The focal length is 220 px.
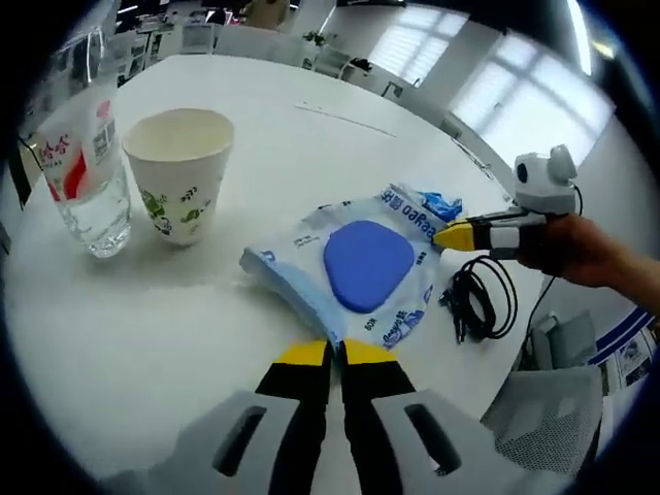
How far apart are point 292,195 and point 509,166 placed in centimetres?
263.4

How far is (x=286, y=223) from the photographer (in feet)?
0.62

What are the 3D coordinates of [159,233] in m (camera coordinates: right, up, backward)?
(-0.127, 0.009, -0.118)

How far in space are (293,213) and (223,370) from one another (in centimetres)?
14.5

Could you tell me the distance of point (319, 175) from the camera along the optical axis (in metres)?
0.25

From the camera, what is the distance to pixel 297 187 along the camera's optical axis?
223 mm

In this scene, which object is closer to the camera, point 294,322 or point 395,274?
point 294,322

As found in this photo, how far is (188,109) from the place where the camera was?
0.322 feet

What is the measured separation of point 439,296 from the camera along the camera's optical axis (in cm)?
22.2

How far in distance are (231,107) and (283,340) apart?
0.35 m

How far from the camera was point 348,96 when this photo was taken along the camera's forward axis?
2.032 feet

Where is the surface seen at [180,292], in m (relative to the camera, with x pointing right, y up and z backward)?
(-0.103, -0.030, -0.115)

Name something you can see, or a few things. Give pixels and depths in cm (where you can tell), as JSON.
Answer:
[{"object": "bottle", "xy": [83, 155]}, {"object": "cable", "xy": [481, 304]}, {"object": "paper cup", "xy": [176, 170], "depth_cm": 7.9}, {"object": "table", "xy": [308, 155], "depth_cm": 27.1}, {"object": "wipes pack", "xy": [357, 264], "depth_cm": 16.8}]

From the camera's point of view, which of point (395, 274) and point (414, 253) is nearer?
point (395, 274)

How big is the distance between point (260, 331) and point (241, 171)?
15.9 cm

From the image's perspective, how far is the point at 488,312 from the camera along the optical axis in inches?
9.33

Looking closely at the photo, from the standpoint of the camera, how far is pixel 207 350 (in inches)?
4.10
